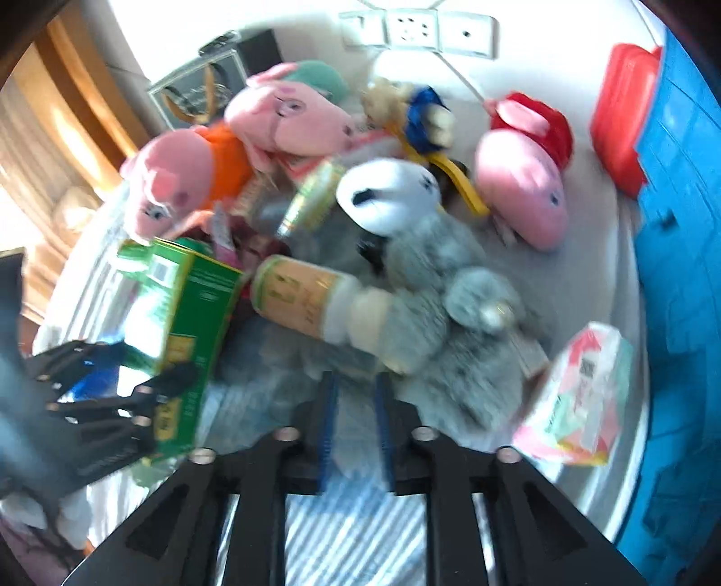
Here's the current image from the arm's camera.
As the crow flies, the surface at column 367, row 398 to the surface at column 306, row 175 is 20.2 cm.
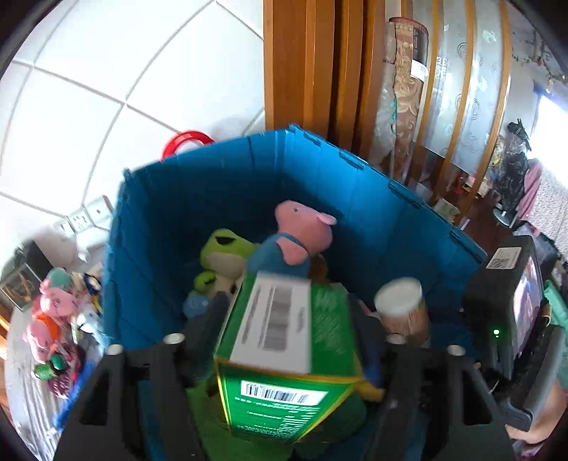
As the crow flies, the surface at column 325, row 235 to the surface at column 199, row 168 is 29.8 cm.
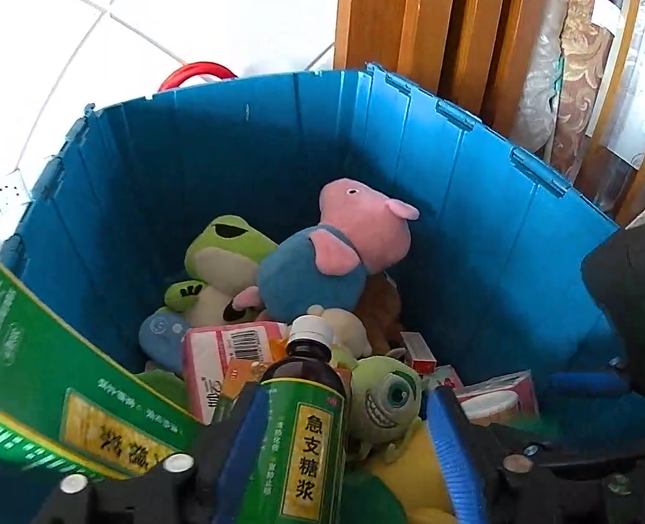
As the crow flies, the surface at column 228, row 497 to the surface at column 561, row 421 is 29.2 cm.
